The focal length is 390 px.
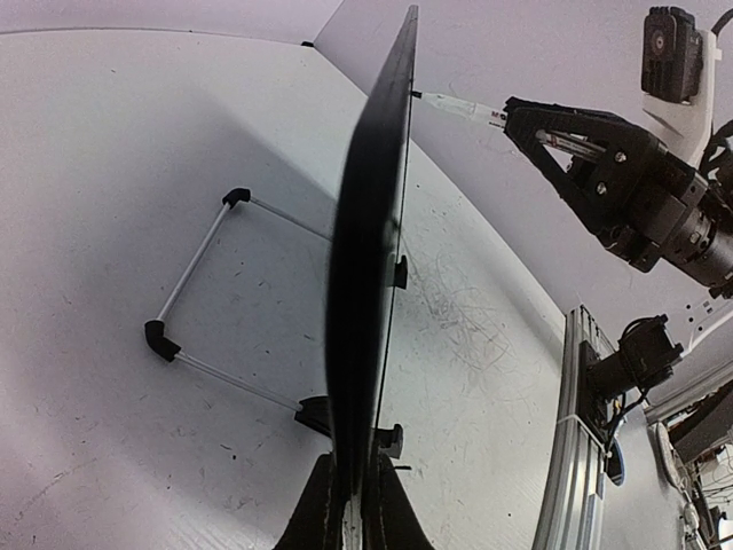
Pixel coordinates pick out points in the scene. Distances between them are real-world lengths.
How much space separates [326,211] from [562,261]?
480 mm

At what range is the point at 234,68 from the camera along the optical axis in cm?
44.9

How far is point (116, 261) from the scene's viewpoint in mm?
213

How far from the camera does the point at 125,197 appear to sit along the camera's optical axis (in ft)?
0.80

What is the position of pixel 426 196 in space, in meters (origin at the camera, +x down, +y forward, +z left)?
(-0.103, 0.551, -0.101)

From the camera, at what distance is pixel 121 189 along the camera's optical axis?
24.5 centimetres

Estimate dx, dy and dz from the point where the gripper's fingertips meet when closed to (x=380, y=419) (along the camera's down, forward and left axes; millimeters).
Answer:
(59, 175, -17)

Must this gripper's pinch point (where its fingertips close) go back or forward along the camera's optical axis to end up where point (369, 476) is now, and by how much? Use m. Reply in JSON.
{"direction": "back", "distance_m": 0.018}

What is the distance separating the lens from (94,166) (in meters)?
0.24

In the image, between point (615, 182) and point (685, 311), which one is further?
point (685, 311)

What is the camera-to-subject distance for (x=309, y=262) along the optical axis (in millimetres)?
321

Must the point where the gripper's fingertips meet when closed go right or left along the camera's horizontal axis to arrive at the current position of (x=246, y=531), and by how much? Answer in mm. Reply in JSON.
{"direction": "left", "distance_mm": 58}

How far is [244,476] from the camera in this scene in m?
0.19

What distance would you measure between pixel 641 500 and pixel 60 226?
31.10 inches

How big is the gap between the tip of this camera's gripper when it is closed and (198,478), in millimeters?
127

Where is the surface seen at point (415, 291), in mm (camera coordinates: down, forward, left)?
(24, 391, -59)

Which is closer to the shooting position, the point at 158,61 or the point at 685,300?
the point at 158,61

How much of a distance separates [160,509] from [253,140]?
340 mm

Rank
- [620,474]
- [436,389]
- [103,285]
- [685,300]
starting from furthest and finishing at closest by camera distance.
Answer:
[685,300]
[620,474]
[436,389]
[103,285]

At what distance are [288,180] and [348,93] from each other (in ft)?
1.13

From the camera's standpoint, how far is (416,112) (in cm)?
68.6

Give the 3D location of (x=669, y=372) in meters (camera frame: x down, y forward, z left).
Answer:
(0.140, 0.390, -0.415)

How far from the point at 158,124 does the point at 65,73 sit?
117mm

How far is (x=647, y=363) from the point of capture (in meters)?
0.41

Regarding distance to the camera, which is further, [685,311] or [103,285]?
[685,311]

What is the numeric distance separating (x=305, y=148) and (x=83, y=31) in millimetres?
311

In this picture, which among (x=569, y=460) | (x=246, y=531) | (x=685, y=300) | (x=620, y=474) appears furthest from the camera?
(x=685, y=300)
